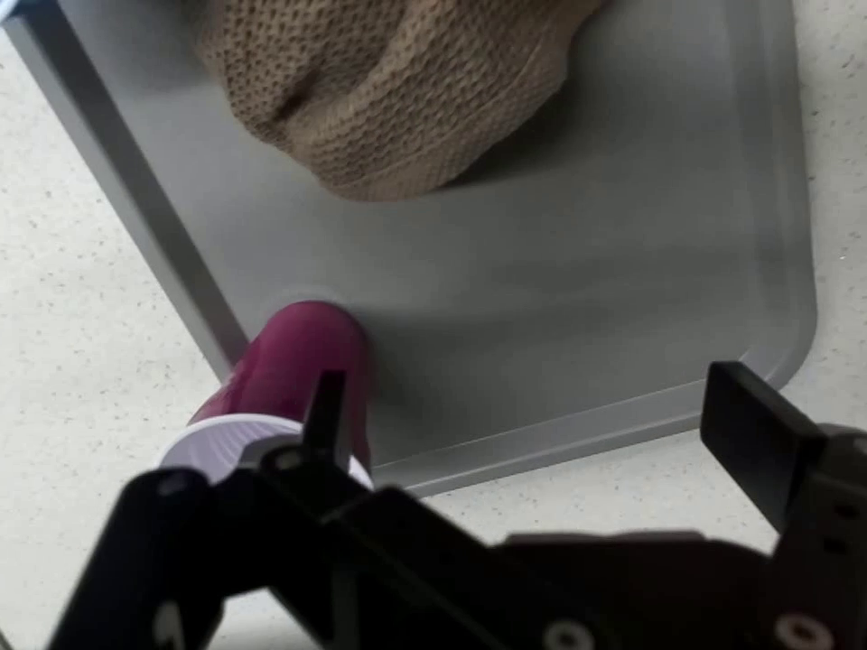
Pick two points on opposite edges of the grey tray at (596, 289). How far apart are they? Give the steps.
Real size: about 32.7 cm
Edge pixels: (139, 248), (812, 248)
Apparent size = 812 - 139 = 673 px
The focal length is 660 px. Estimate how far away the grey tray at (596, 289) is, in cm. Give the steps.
Distance = focal length * real size / apparent size = 660 * 32.7 / 673 = 32.1 cm
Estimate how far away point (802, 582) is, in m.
0.076
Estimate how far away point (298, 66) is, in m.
0.227
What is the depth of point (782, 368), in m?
0.354
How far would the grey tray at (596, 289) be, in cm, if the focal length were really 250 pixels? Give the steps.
Distance = focal length * real size / apparent size = 250 * 32.7 / 673 = 12.1 cm
